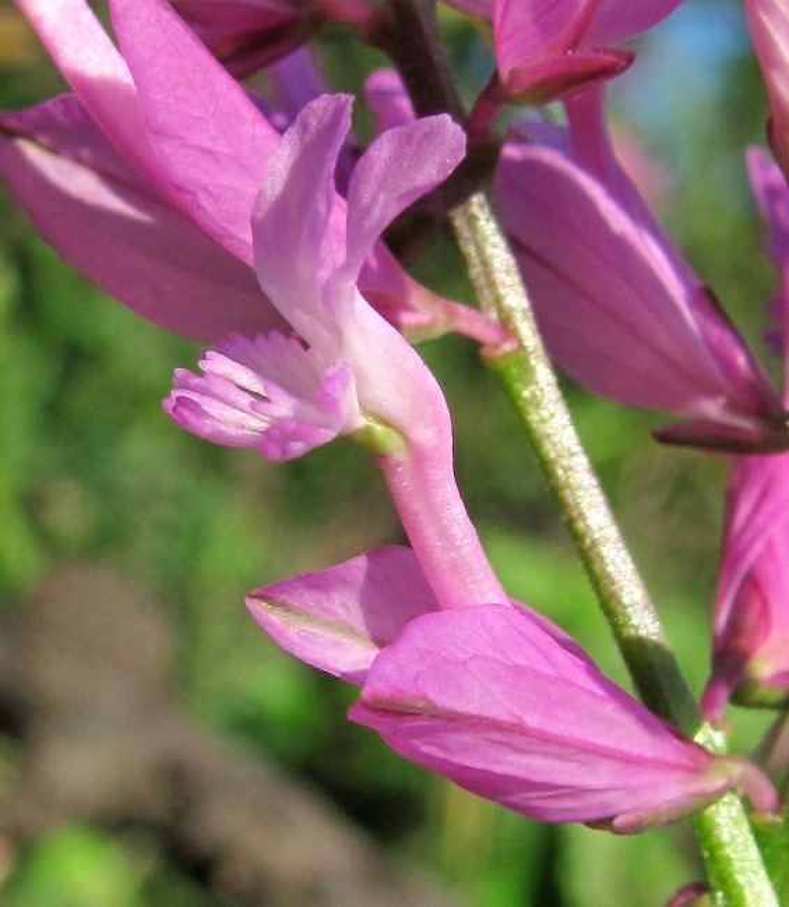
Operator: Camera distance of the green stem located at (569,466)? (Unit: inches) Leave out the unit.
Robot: 1.5
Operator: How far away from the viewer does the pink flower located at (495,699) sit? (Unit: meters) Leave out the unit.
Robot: 0.034
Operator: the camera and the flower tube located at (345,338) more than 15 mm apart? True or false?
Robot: True
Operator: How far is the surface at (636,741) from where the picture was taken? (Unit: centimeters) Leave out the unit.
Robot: 3.6
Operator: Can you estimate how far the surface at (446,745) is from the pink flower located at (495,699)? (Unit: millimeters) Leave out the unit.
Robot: 1
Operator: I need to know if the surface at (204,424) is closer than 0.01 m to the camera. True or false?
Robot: False
